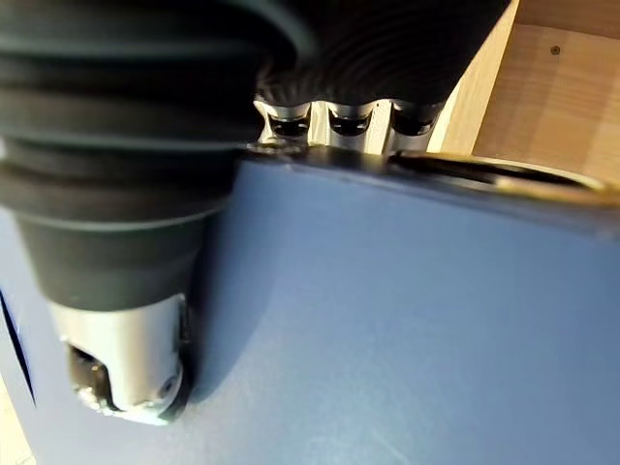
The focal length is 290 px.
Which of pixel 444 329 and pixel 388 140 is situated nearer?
pixel 444 329

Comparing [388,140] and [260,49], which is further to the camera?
[388,140]

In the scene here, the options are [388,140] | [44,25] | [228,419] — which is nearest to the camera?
[44,25]

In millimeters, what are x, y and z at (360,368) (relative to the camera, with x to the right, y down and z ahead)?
(14, 28, 67)

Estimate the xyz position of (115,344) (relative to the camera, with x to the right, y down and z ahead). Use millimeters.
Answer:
(-50, 27, 79)

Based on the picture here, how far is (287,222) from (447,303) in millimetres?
40

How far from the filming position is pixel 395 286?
63mm

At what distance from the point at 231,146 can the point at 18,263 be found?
13.4cm

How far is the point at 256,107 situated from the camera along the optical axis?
0.071 meters

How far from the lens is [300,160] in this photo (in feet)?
0.204

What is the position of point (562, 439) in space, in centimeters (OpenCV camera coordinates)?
(5.8, 4.3, 6.2)

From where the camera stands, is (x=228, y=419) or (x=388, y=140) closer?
(x=228, y=419)

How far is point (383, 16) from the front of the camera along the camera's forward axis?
6.6 centimetres

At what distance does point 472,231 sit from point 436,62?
4.4 centimetres

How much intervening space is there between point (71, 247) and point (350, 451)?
80 millimetres

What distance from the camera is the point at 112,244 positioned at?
6.4cm

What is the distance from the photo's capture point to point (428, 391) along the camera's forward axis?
6.3cm

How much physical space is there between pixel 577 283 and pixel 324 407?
0.057 m

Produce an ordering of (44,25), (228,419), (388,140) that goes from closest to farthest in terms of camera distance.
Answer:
(44,25) < (228,419) < (388,140)

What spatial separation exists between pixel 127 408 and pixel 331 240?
81 mm

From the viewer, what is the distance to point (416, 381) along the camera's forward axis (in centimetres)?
6.3

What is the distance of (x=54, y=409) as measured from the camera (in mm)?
146

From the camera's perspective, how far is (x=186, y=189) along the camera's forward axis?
0.059 metres
